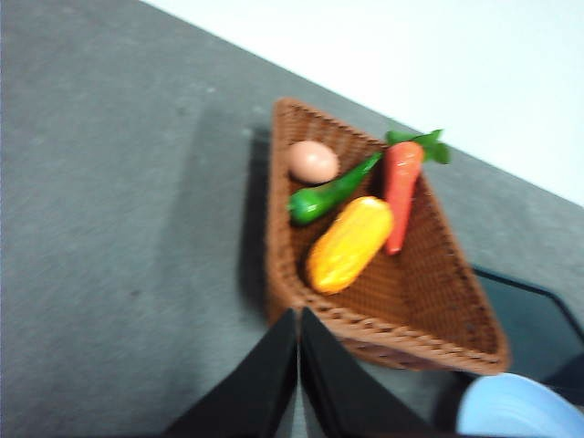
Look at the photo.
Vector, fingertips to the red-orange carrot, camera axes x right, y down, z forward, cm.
(11.0, -6.4, 32.6)
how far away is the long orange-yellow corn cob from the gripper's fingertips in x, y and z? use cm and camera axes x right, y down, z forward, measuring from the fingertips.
(3.8, -1.0, 19.9)
